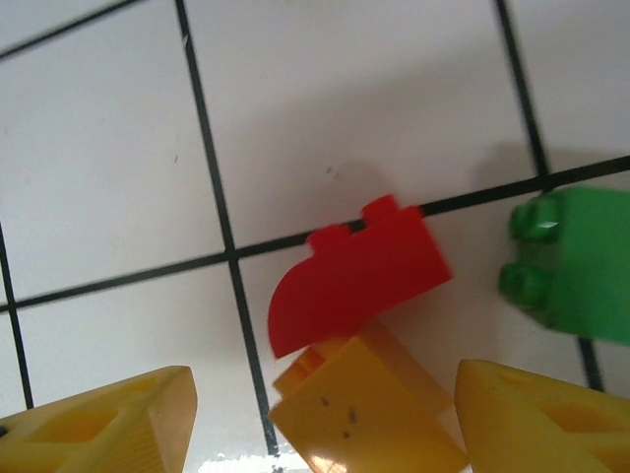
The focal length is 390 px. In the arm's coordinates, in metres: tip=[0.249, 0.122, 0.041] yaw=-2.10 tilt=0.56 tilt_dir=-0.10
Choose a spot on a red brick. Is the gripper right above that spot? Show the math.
Red brick: at (359, 281)
Spot straight below the gripper: (323, 384)
Offset right in the image ≈ 0.009 m
Offset up in the image ≈ 0.025 m
Image right, in the arm's axes = (cos(yaw), sin(yaw)) = (cos(-2.10), sin(-2.10)) = (-0.505, -0.863)
Image up, in the arm's axes = (-sin(yaw), cos(yaw)) = (0.863, -0.505)
Move = offset right × image right + offset up × image up = 0.009 × (-0.505, -0.863) + 0.025 × (0.863, -0.505) = (0.017, -0.020) m
New position = tip + move = (0.249, 0.122) + (0.017, -0.020) = (0.266, 0.102) m
Distance to move = √(0.017² + (-0.020)²) = 0.026 m
Lined up (within 0.02 m)? 0.026 ≥ 0.02, so no
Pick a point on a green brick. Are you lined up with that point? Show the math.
Green brick: at (576, 261)
Spot straight below the gripper: (323, 384)
Offset right in the image ≈ 0.054 m
Offset up in the image ≈ 0.028 m
Image right, in the arm's axes = (cos(yaw), sin(yaw)) = (cos(-2.10), sin(-2.10)) = (-0.505, -0.863)
Image up, in the arm's axes = (-sin(yaw), cos(yaw)) = (0.863, -0.505)
Move = offset right × image right + offset up × image up = 0.054 × (-0.505, -0.863) + 0.028 × (0.863, -0.505) = (-0.003, -0.061) m
New position = tip + move = (0.249, 0.122) + (-0.003, -0.061) = (0.246, 0.061) m
Distance to move = √((-0.003)² + (-0.061)²) = 0.061 m
Lined up (within 0.02 m)? 0.061 ≥ 0.02, so no
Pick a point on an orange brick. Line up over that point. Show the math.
Orange brick: at (364, 414)
Spot straight below the gripper: (323, 384)
Offset right in the image ≈ 0.009 m
Offset up in the image ≈ -0.007 m
Image right, in the arm's axes = (cos(yaw), sin(yaw)) = (cos(-2.10), sin(-2.10)) = (-0.505, -0.863)
Image up, in the arm's axes = (-sin(yaw), cos(yaw)) = (0.863, -0.505)
Move = offset right × image right + offset up × image up = 0.009 × (-0.505, -0.863) + (-0.007) × (0.863, -0.505) = (-0.011, -0.004) m
New position = tip + move = (0.249, 0.122) + (-0.011, -0.004) = (0.238, 0.118) m
Distance to move = √((-0.011)² + (-0.004)²) = 0.012 m
Lined up before moving (within 0.02 m)? 0.012 < 0.02, so yes
